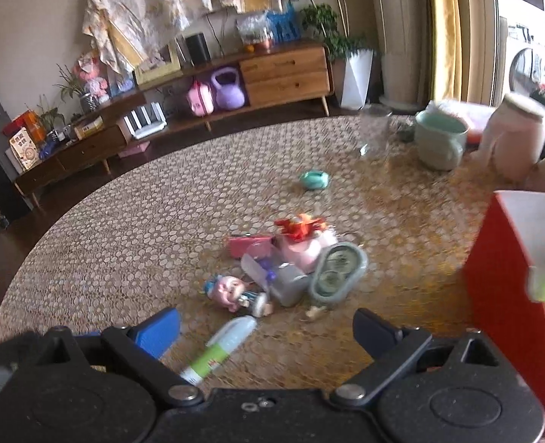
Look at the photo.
Of the two, the spot at x=413, y=339 and the spot at x=142, y=271, the farther is the spot at x=142, y=271.
The spot at x=117, y=359 sits 6.6cm from the camera.
Relative to the camera, the spot at x=415, y=342 sits at a depth of 7.4cm.
The 3D distance between the spot at x=413, y=339 and the spot at x=80, y=432 comes to 9.2cm.
